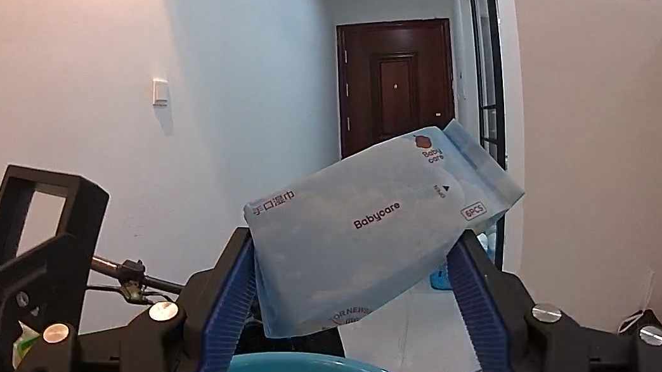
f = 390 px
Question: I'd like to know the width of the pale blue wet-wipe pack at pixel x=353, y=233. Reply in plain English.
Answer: Around 4.4 centimeters across.

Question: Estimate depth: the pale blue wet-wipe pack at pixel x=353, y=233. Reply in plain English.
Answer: Its depth is about 10.8 centimeters.

